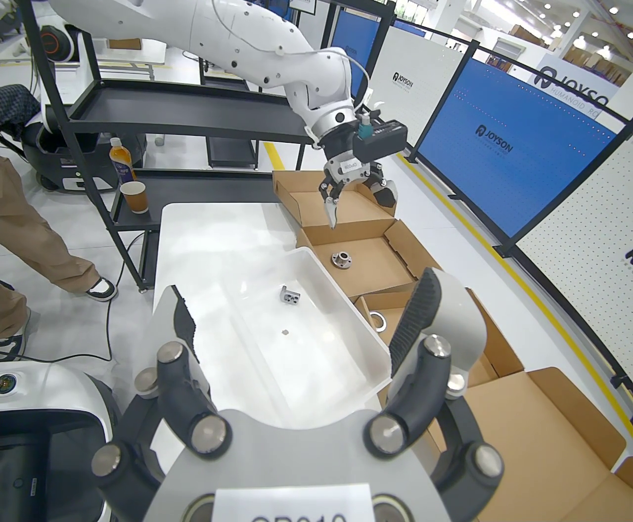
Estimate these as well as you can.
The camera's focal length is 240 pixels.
Please determine whether the spot at column 490, row 368 is closer to the camera than the spot at column 523, row 274. Answer in JSON. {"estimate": true}
If I'm looking through this camera, how far away is the spot at column 282, row 288? I need it in m. No need to be exact. Answer in JSON. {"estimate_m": 0.5}
What depth would a depth sensor at the camera report for the spot at column 452, row 152? I need it in m. No need to be exact. Answer in JSON. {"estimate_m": 2.0}
Quick one: depth of the spot at column 525, row 71? I need it in m. No need to be exact. Answer in JSON. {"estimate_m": 1.5}
So is the spot at column 382, row 462 further from the camera than 0.1 m, would you say? Answer in JSON. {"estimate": false}
Less than 1 m from the camera: is that where the spot at column 432, row 143 is? Answer in JSON. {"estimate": false}
